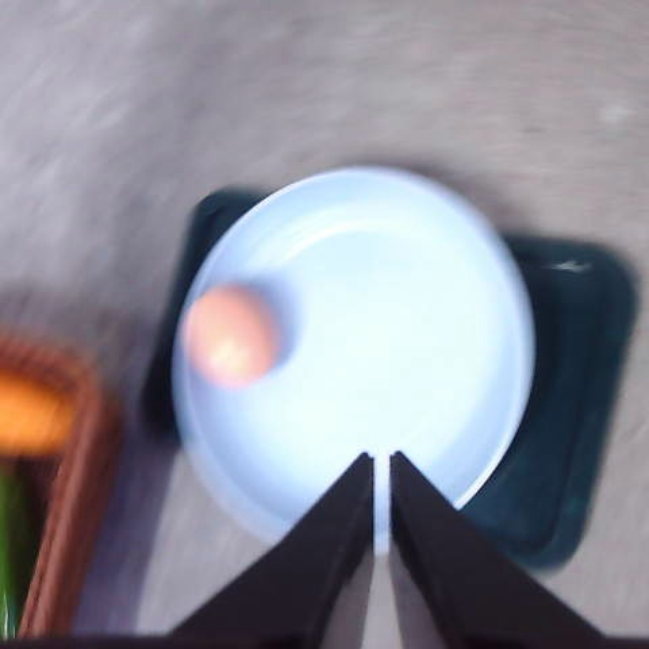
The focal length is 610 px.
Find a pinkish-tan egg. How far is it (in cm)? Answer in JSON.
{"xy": [230, 330], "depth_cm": 32.2}
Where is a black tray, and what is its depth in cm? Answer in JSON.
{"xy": [532, 506], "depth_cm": 29.4}
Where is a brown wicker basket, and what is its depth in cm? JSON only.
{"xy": [72, 483], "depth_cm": 32.5}
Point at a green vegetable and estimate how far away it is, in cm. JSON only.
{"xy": [3, 507], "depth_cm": 36.8}
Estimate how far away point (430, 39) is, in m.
0.351
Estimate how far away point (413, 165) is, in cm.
34.5
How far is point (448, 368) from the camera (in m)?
0.311
